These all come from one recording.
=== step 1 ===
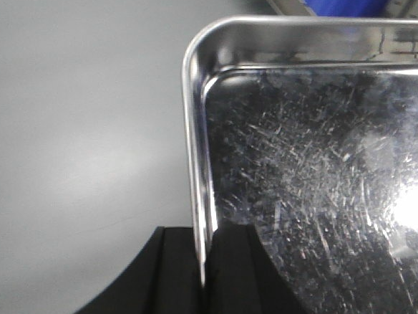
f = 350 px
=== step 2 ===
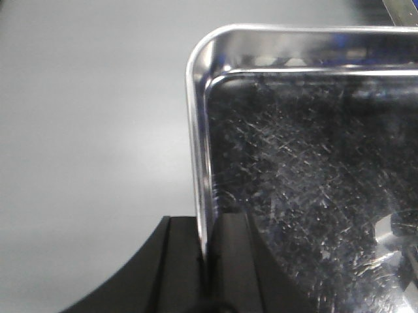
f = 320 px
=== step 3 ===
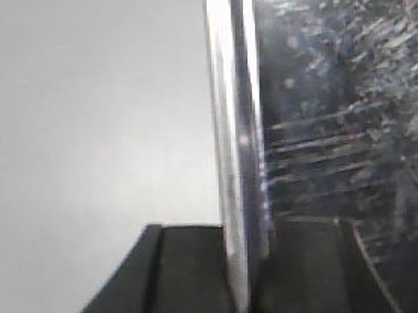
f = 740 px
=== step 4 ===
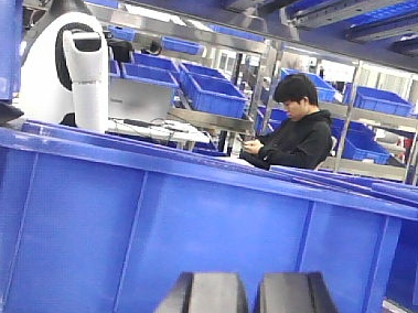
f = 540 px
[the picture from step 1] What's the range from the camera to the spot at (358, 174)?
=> 16.1 cm
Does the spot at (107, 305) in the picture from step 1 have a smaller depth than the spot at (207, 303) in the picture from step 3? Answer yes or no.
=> yes
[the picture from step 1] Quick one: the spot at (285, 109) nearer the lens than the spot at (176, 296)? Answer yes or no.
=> no
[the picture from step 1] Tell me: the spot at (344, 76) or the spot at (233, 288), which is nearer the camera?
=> the spot at (233, 288)
